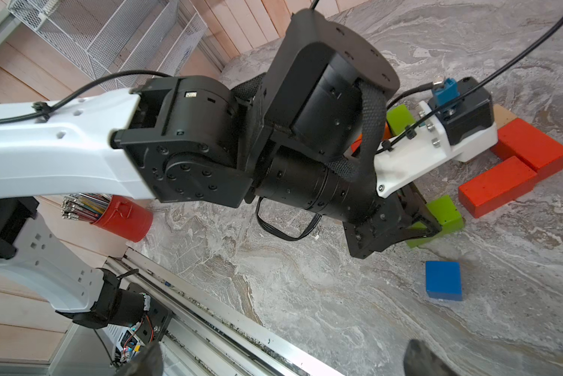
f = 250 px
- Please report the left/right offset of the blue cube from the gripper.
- Probably 0.158 metres to the right.
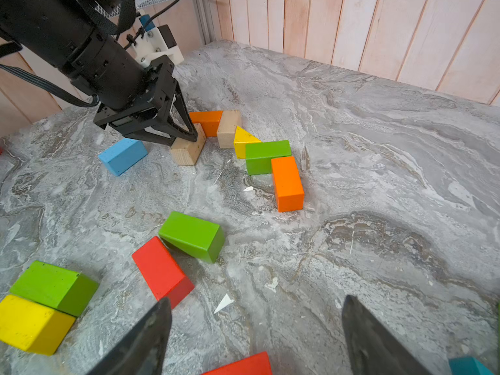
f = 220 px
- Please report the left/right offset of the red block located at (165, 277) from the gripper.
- Probably 0.085 metres to the left.
